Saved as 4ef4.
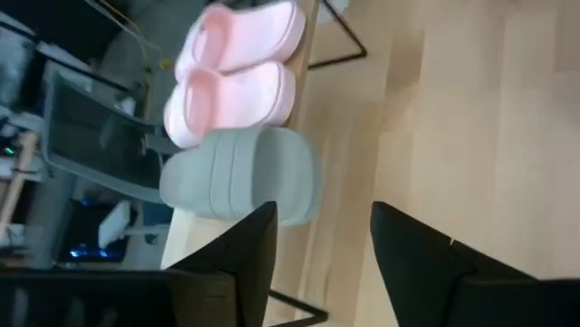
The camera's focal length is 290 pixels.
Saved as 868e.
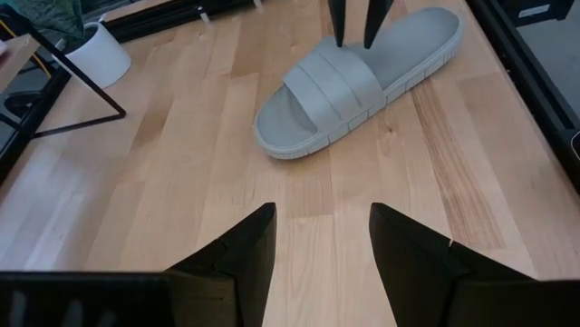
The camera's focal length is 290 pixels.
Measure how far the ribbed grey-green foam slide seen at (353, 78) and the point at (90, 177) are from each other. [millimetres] 380
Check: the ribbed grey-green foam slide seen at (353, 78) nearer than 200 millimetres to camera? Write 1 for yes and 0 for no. 0
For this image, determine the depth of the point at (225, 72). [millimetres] 456
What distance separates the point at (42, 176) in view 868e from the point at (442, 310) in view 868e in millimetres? 567
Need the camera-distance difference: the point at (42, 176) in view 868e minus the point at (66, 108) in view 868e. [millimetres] -97
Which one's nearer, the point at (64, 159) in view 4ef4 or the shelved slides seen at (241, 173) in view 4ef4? shelved slides seen at (241, 173) in view 4ef4
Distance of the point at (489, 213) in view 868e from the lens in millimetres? 234
